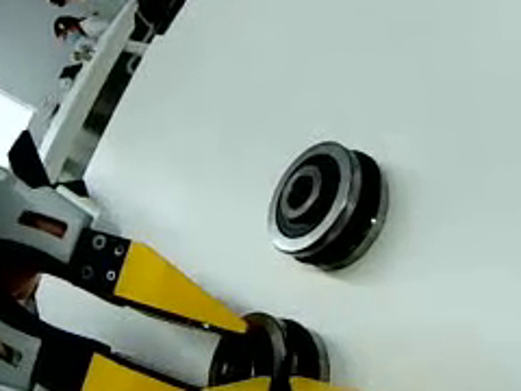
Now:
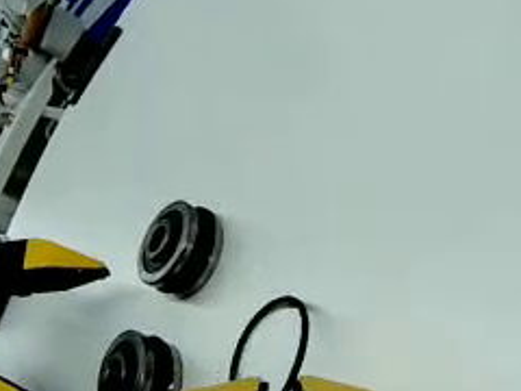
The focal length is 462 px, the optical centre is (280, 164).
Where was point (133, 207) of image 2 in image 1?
[247, 146]
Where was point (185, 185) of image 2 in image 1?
[322, 122]
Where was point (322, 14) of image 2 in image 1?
out of view
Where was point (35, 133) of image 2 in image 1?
[117, 68]
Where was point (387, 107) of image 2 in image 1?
out of view
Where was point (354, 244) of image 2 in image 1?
out of view
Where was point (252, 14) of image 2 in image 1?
out of view
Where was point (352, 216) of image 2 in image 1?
out of view
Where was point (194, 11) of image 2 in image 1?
out of view
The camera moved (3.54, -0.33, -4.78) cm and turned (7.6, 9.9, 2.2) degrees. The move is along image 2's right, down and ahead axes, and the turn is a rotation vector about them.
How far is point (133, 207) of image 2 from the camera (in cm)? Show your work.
Same point in image 1: (247, 146)
Lens distortion: too large to triangulate
Depth by eye ≈ 29.1 cm
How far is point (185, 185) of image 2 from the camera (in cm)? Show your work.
Same point in image 1: (322, 122)
Lens distortion: small
Without the rotation = (322, 122) rotated by (-7.6, -9.9, -2.2) degrees = (241, 184)
Parallax in x = 241 − 185 = 56 px
Pixels from centre = 241 − 280 = -39 px
Depth = (focal length × move right − pixels from centre × move ahead) ÷ parallax = (462 × 3.54 − (-39) × (-4.78)) ÷ 56 = (1635.48 − 186.42) ÷ 56 = 1449.06 ÷ 56 = 25.9 cm
